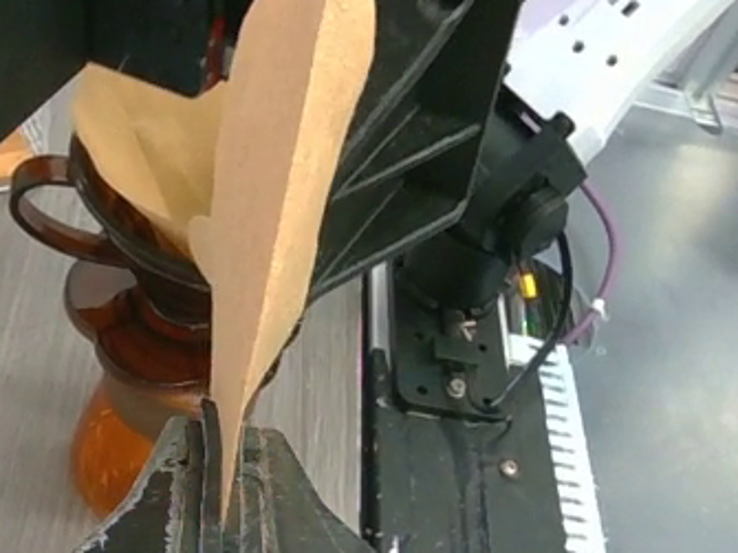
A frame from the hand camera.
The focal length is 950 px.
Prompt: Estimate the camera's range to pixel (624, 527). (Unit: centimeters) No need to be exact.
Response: Approx. 54 cm.

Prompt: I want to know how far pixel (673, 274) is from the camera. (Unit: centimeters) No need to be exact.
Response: Approx. 71 cm.

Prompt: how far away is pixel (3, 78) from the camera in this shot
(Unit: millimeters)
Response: Approx. 227 mm.

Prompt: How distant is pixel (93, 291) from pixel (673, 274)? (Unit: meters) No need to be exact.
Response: Approx. 0.47 m.

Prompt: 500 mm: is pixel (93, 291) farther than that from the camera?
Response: No.

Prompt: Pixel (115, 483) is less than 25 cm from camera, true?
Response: No.

